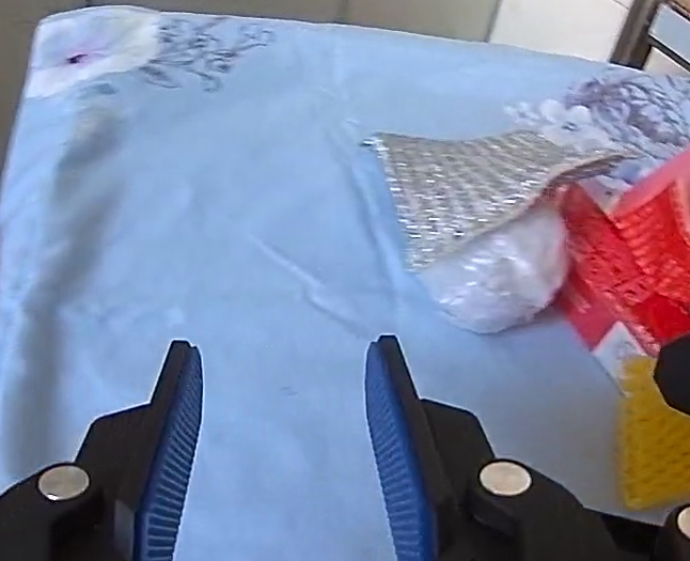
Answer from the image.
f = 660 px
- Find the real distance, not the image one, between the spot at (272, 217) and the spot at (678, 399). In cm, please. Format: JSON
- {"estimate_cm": 19.5}
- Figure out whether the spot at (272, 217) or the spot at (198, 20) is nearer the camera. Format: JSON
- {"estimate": "spot at (272, 217)"}
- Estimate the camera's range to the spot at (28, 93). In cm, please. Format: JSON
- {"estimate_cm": 31.2}
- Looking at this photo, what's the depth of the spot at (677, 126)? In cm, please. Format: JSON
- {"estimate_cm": 40.8}
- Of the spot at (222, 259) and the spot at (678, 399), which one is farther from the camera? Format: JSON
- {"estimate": "spot at (222, 259)"}
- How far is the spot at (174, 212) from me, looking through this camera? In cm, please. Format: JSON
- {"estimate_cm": 27.6}
